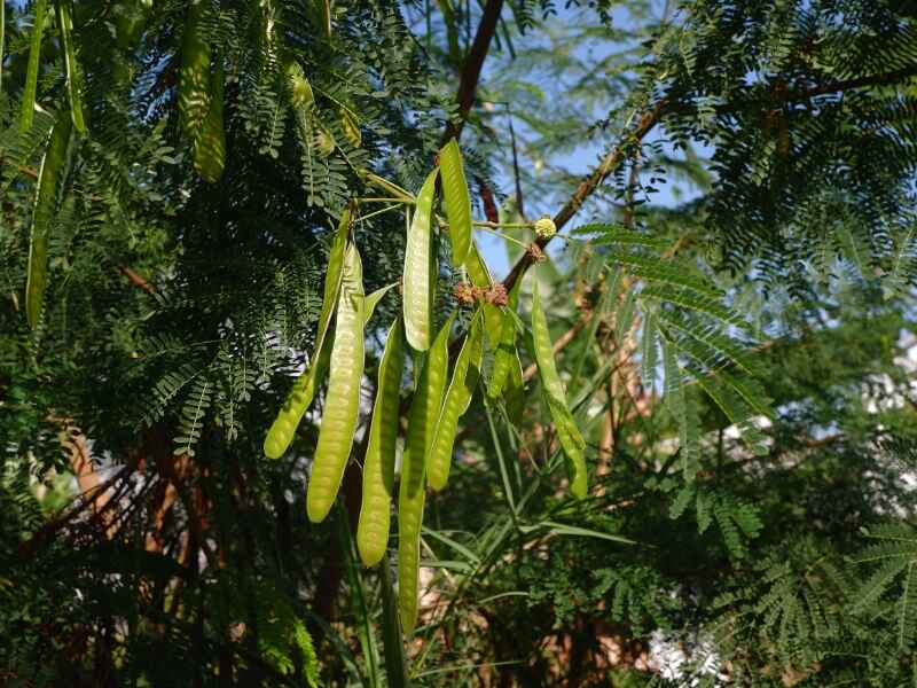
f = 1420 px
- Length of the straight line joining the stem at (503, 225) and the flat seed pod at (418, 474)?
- 0.171 m
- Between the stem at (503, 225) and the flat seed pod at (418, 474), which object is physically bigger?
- the flat seed pod
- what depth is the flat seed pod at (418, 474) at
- 0.790 m
